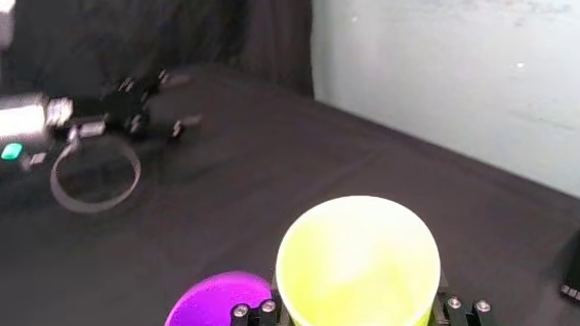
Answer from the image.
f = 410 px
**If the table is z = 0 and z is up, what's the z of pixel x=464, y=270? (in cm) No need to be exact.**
Roughly 0 centimeters

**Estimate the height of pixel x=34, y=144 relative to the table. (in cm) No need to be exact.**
Roughly 10 centimeters

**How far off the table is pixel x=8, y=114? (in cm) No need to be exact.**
Roughly 13 centimeters

